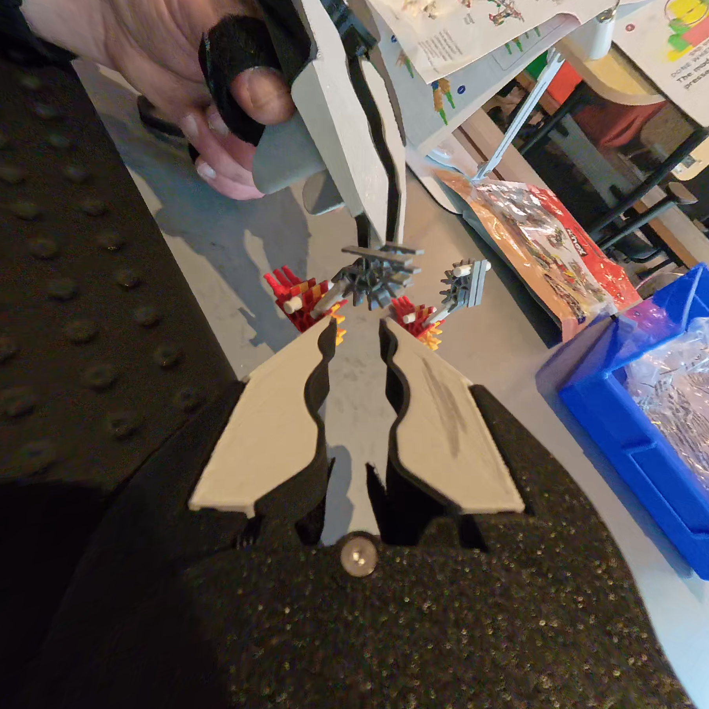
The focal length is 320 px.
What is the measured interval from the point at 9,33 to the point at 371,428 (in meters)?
0.279

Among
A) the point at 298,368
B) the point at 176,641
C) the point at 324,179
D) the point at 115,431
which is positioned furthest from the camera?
the point at 324,179

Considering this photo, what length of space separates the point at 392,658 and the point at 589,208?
1.576m

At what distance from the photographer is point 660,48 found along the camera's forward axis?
24.5 cm

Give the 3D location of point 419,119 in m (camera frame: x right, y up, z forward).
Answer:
(0.062, 0.222, 0.298)

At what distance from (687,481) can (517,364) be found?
0.463 ft

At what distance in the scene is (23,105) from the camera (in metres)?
0.165

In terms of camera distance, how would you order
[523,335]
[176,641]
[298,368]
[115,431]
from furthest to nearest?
[523,335], [115,431], [298,368], [176,641]

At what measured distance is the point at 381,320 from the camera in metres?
0.137

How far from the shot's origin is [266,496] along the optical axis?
6.5 cm

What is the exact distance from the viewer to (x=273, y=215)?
0.782ft

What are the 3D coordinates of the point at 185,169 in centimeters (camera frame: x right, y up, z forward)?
(-11.6, 12.7, 22.0)

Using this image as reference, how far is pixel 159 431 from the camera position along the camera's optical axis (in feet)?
0.417

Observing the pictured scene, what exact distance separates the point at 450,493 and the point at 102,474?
12.0 cm

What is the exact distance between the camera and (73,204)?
0.153 meters

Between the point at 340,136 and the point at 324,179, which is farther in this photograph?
the point at 324,179

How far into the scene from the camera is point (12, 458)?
0.107 m

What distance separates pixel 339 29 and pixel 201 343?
155mm

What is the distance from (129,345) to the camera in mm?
136

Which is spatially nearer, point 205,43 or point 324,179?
point 205,43

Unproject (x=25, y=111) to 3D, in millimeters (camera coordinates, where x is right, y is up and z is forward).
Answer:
(-165, 122, 163)

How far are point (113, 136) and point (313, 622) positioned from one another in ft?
0.928

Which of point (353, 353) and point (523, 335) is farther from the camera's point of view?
point (523, 335)
